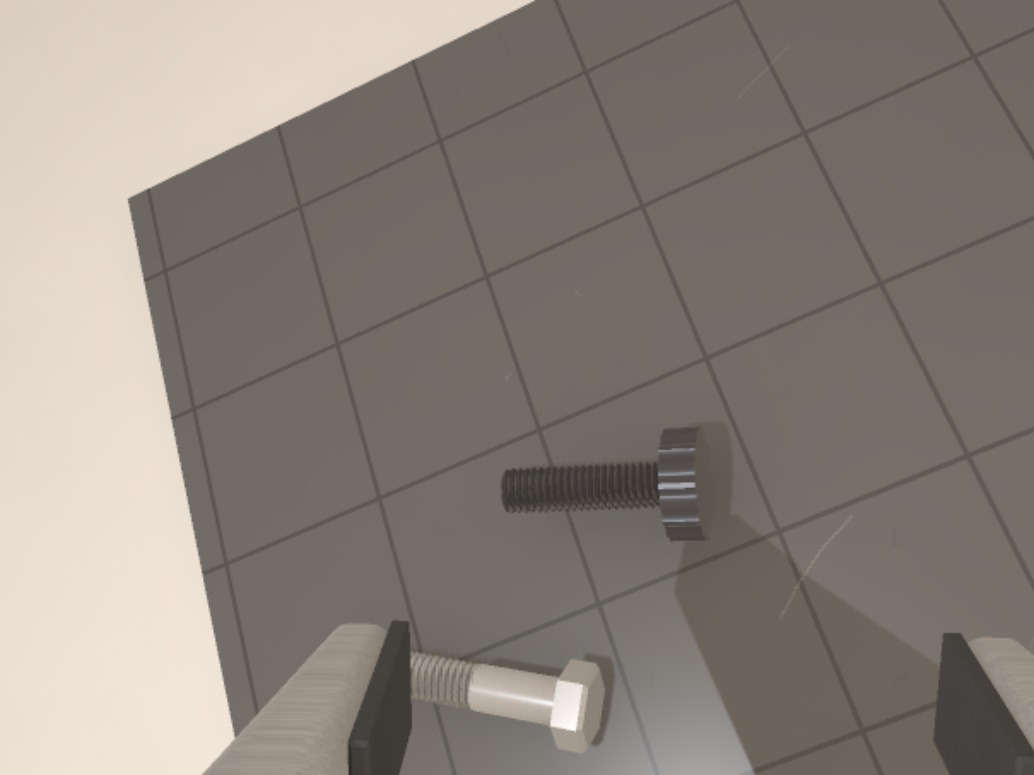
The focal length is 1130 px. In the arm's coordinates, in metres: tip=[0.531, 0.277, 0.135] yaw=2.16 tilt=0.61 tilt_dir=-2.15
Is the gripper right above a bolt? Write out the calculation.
Bolt: pixel (628, 486)
Going straight down, the gripper lands at: (774, 693)
Offset right in the image ≈ -0.027 m
Offset up in the image ≈ 0.041 m
Image right, in the arm's axes = (cos(yaw), sin(yaw)) = (cos(2.16), sin(2.16)) = (-0.556, 0.831)
Image up, in the arm's axes = (-sin(yaw), cos(yaw)) = (-0.831, -0.556)
Move = offset right × image right + offset up × image up = -0.027 × (-0.556, 0.831) + 0.041 × (-0.831, -0.556) = (-0.019, -0.045) m
New position = tip + move = (0.531, 0.277) + (-0.019, -0.045) = (0.512, 0.232) m
Distance to move = √((-0.019)² + (-0.045)²) = 0.049 m
Lined up (within 0.02 m)? 0.049 ≥ 0.02, so no
